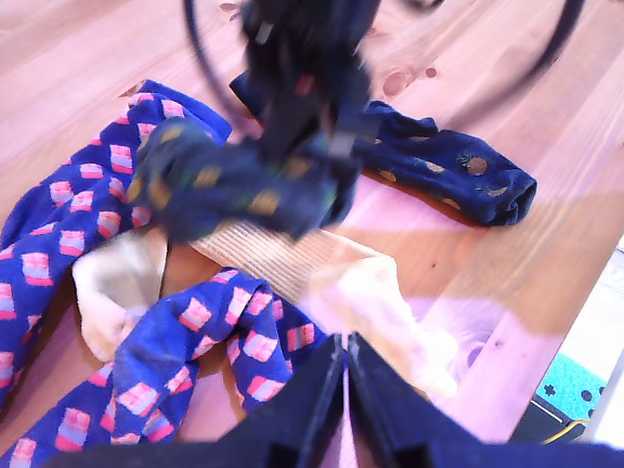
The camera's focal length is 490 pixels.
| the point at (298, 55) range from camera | 0.221 m. |
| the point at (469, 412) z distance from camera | 0.316 m. |
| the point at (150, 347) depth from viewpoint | 0.257 m. |
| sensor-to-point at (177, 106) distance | 0.382 m. |
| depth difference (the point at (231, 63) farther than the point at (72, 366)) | 0.150 m. |
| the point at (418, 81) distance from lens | 0.472 m. |
